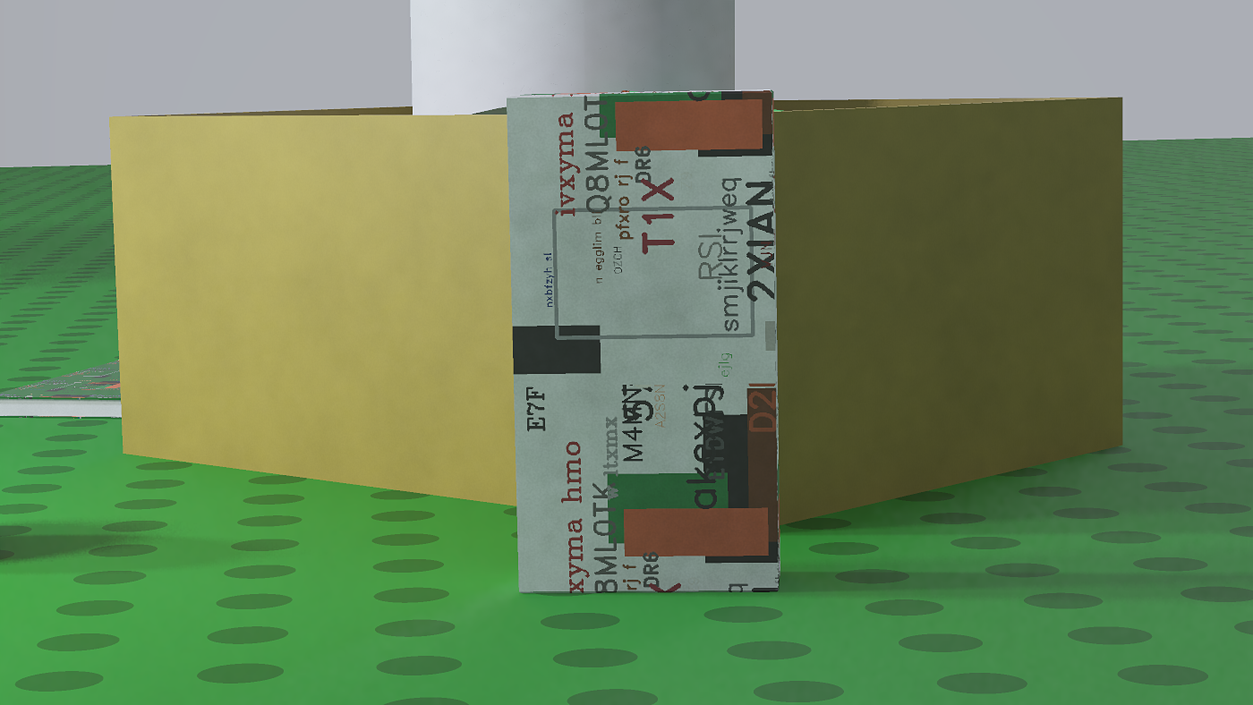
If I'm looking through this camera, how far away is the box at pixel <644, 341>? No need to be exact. About 928 mm.
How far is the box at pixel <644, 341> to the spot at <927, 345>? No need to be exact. Roughly 249 mm.
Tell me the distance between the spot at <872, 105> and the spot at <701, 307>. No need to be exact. Somewhere around 446 mm.
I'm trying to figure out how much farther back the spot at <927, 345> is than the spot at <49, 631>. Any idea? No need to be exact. About 248 mm.
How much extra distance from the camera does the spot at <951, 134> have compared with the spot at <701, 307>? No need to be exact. I'd say 222 mm.
